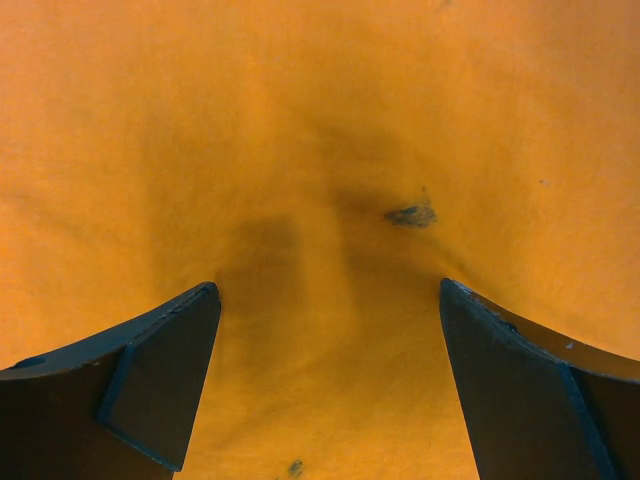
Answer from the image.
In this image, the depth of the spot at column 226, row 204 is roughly 150 mm.
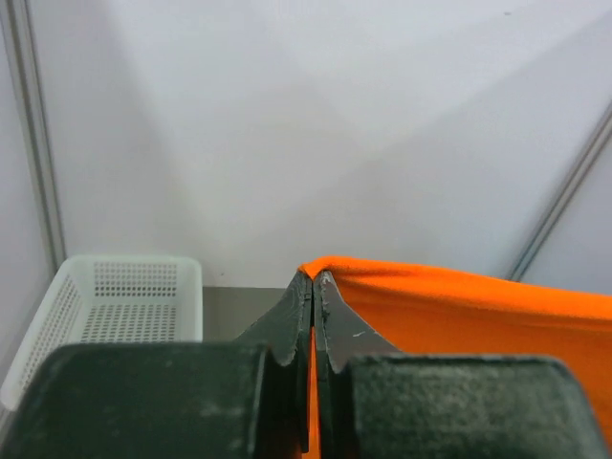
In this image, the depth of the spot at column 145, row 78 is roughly 649 mm.
